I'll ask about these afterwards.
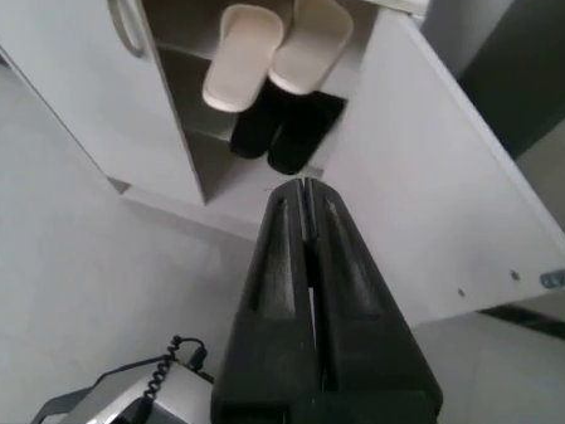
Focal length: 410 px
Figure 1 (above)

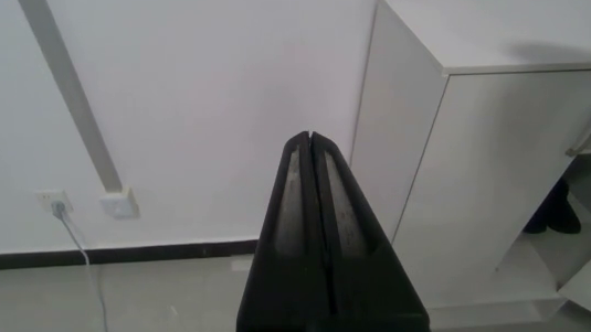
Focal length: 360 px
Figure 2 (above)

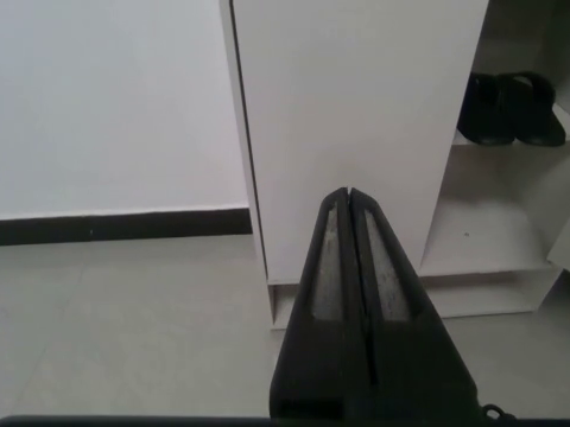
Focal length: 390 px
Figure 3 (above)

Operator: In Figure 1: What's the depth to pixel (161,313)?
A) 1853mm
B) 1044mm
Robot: B
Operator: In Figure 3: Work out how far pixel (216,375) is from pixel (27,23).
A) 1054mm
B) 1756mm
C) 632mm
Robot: C
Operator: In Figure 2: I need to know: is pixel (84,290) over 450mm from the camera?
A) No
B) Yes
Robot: B
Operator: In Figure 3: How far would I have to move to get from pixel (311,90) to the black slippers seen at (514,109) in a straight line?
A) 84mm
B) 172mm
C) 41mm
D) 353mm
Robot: D
